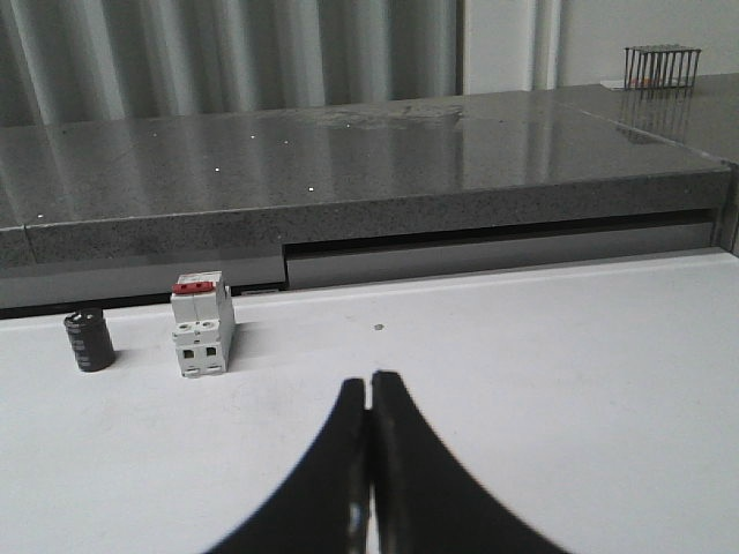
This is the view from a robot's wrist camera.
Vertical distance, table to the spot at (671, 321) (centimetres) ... 0
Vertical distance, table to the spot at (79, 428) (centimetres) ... 0
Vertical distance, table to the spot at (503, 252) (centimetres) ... 2
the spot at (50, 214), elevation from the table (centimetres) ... 10
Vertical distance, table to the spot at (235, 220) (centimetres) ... 9
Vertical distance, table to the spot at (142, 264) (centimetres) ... 5
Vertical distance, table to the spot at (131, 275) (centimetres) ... 3
